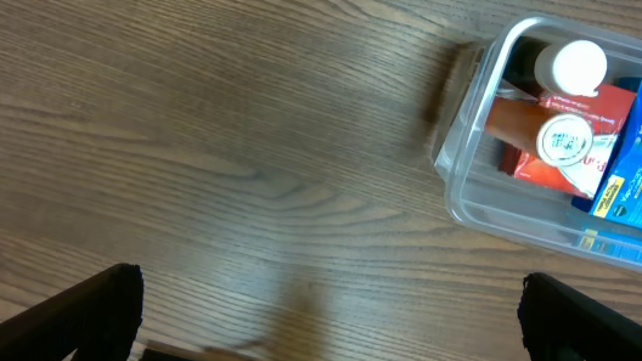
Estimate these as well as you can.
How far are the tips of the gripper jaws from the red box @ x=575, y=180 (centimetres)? 28.6 centimetres
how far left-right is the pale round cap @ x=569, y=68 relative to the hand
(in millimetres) Right: 130 millimetres
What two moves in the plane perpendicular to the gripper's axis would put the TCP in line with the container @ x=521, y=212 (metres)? Right: 0.143 metres and down: 0.101 metres
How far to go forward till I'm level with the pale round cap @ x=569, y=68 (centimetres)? 14.0 centimetres
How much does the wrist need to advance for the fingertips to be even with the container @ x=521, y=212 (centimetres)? 17.3 centimetres
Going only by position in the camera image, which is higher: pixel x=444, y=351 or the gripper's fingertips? The gripper's fingertips
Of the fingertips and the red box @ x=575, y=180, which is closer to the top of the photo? The red box @ x=575, y=180
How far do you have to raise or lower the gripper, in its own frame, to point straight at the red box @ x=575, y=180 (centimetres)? Down: 8.6 centimetres
